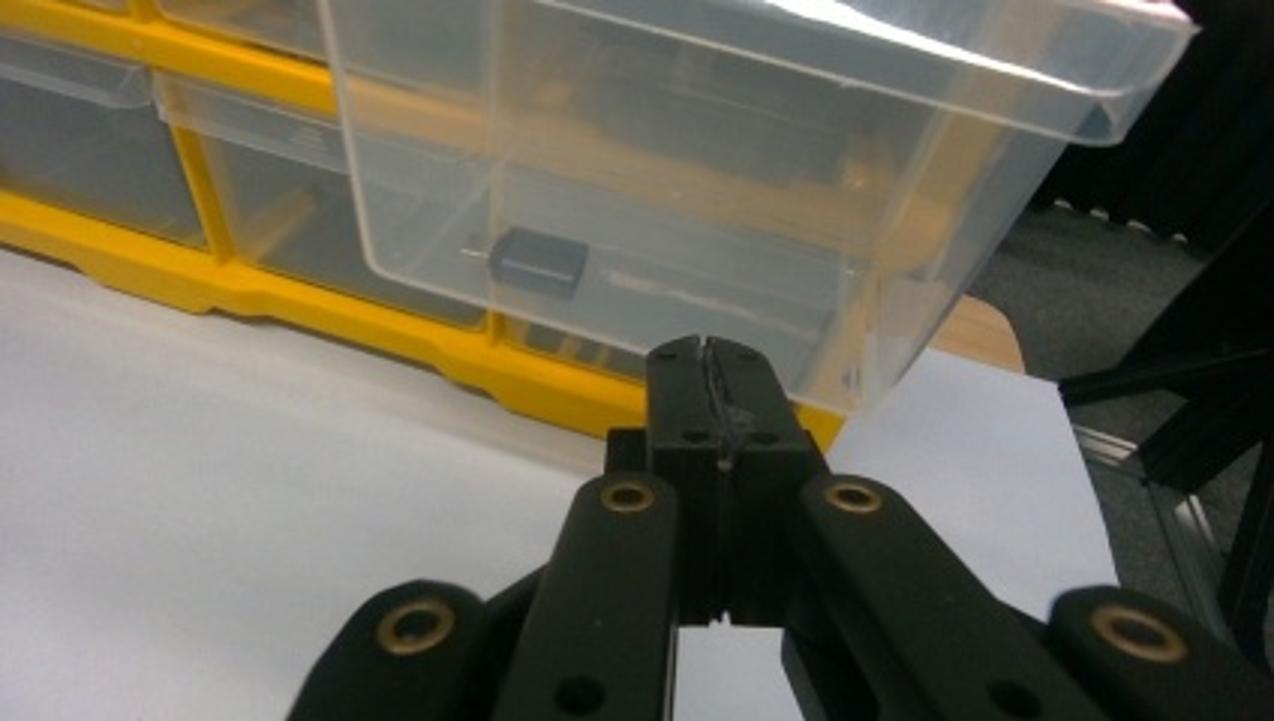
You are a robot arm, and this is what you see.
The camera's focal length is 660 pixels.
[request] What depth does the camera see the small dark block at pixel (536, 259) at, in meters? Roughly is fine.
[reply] 0.14 m.
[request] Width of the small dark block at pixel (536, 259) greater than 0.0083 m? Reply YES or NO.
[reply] YES.
